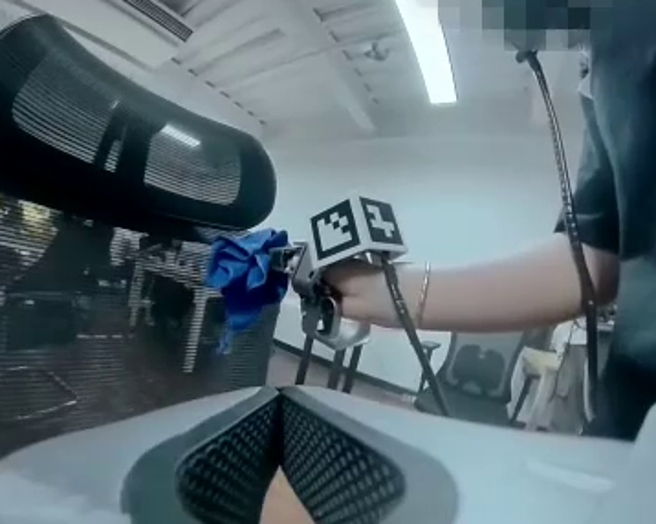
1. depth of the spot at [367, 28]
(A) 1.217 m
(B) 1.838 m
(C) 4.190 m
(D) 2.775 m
(B) 1.838 m
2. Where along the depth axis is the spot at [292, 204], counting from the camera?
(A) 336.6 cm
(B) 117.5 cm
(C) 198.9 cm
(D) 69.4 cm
(A) 336.6 cm
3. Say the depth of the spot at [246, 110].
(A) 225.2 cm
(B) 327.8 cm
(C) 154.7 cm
(B) 327.8 cm
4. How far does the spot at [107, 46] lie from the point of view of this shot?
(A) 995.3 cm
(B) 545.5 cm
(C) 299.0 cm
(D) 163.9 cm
(D) 163.9 cm
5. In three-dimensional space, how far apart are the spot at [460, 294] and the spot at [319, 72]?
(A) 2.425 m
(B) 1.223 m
(A) 2.425 m
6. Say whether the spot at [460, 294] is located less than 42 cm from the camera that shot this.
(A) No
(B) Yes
(B) Yes
